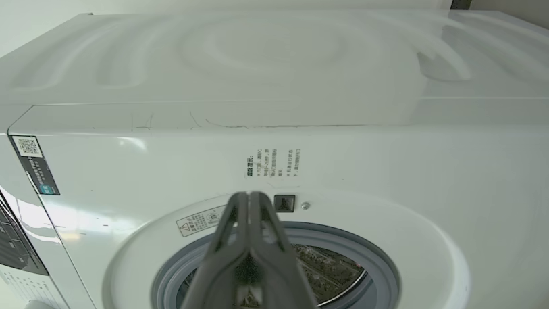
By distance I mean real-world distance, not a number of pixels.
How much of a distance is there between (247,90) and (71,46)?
12.77 inches

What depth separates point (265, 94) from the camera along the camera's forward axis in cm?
35.6

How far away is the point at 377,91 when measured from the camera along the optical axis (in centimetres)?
37.5

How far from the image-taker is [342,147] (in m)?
0.304

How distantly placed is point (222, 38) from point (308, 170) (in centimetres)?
34.9

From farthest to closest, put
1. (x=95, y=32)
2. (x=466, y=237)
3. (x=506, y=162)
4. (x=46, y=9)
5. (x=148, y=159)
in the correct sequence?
(x=46, y=9), (x=95, y=32), (x=466, y=237), (x=506, y=162), (x=148, y=159)

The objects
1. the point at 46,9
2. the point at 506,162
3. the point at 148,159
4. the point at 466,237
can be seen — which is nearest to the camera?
the point at 148,159

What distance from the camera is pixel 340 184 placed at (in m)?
0.324

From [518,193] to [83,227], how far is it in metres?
0.453

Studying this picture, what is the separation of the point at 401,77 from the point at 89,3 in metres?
0.762

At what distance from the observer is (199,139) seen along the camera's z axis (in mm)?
287

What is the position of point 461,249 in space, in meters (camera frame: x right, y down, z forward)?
(0.216, 0.110, 0.394)

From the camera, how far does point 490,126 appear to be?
1.035 feet

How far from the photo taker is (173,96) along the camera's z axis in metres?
0.342

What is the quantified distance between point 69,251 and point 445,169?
1.322 ft

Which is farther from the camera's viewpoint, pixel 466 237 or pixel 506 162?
pixel 466 237

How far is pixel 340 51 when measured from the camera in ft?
1.679

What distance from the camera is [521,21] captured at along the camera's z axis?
0.668m

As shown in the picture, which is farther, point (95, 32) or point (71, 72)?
point (95, 32)

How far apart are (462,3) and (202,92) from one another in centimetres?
78.3

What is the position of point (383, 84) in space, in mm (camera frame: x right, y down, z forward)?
(122, -79, 395)

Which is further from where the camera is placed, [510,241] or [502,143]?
[510,241]

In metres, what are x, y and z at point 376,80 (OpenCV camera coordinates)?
(0.117, -0.085, 0.406)
